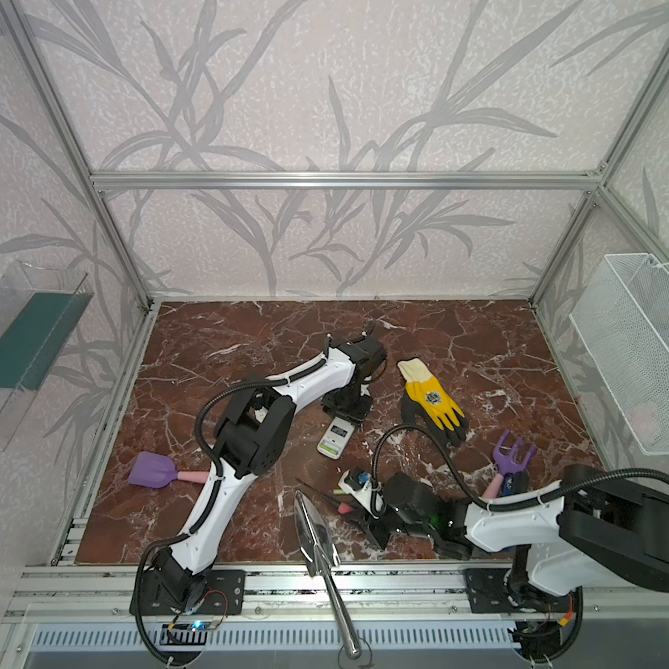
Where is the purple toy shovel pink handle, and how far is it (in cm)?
(149, 469), 89.5 cm
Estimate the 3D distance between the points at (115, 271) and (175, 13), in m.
0.642
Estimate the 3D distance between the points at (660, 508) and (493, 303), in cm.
84.5
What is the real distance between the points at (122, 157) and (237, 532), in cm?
86.7
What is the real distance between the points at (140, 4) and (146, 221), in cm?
47.4
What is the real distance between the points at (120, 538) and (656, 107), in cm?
138.9
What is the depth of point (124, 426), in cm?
98.6
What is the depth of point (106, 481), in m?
0.900
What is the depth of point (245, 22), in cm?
75.5
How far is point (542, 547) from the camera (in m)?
0.636
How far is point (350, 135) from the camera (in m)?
0.917
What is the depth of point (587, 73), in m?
0.821
